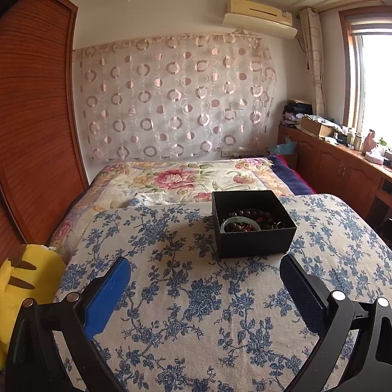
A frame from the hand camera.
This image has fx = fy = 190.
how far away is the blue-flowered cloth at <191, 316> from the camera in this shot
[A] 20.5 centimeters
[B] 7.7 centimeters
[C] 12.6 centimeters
A
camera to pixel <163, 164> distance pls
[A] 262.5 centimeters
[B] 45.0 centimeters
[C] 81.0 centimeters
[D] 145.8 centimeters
D
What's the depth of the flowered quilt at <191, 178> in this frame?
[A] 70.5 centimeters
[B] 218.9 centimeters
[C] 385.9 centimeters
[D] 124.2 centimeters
D
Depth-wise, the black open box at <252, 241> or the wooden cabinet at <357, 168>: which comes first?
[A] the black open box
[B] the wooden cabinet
A
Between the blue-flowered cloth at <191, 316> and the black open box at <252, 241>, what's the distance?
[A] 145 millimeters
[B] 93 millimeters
A
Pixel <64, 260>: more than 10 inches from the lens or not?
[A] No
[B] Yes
B
